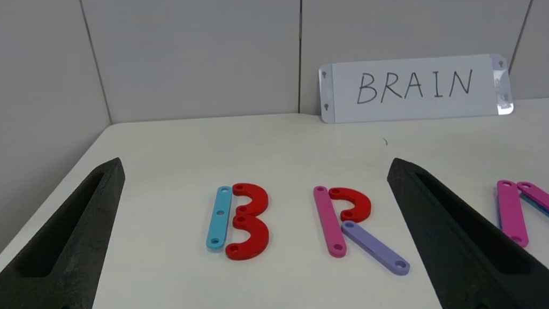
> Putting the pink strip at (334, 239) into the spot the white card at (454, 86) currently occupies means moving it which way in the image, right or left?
Right
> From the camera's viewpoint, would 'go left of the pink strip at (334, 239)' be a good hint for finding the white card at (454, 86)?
No
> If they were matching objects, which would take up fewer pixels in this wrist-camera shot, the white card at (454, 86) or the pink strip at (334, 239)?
The white card
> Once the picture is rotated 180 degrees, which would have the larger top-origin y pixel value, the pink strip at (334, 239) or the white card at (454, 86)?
The white card
